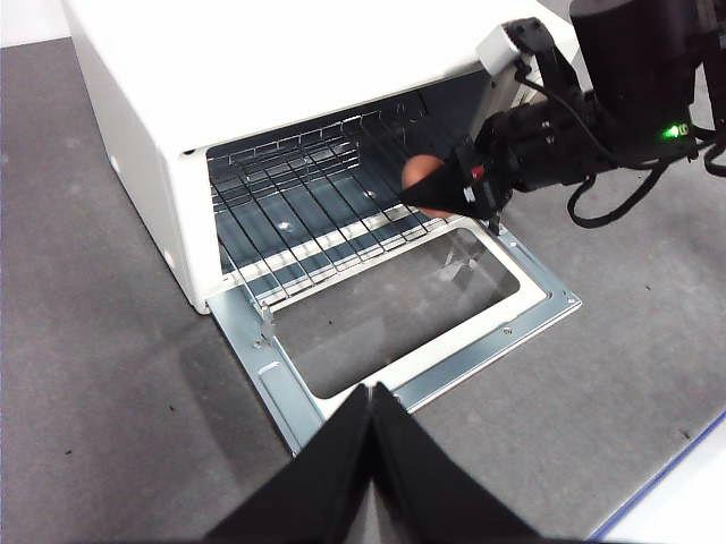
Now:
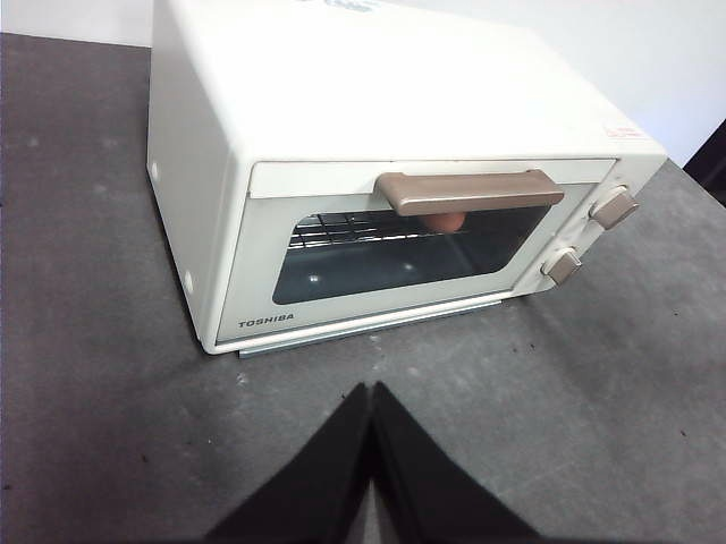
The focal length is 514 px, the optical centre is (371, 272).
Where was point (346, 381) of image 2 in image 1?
[330, 309]
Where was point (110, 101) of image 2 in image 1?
[61, 100]
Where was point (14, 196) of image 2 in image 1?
[2, 214]
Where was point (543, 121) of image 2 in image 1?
[448, 36]
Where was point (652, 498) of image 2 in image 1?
[619, 349]
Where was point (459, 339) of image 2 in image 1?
[429, 249]
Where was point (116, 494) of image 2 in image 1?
[156, 439]
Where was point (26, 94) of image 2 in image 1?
out of view
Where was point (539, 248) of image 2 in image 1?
hidden
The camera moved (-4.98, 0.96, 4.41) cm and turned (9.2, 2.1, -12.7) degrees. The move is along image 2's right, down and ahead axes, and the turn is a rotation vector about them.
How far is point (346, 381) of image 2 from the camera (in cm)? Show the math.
Same point in image 1: (330, 309)
Lens distortion: small
Corrected for the turn = (330, 309) rotated by (-9.2, -2.1, 12.7) degrees = (293, 381)
Disparity in x = 293 - 346 = -53 px
Pixels from centre = 293 - 371 = -78 px
Depth = (focal length * move right - pixels from centre * move ahead) / disparity = (514 * (-4.98) - (-78) * 4.41) / (-53) = (-2559.72 - (-343.98)) / (-53) = -2215.74 / (-53) = 41.8 cm
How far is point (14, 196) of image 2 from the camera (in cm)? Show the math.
Same point in image 1: (2, 214)
Lens distortion: small
Corrected for the turn = (2, 214) rotated by (-9.2, -2.1, 12.7) degrees = (-7, 213)
Disparity in x = -7 - 14 = -21 px
Pixels from centre = -7 - 371 = -378 px
Depth = (focal length * move right - pixels from centre * move ahead) / disparity = (514 * (-4.98) - (-378) * 4.41) / (-21) = (-2559.72 - (-1666.98)) / (-21) = -892.74 / (-21) = 42.5 cm
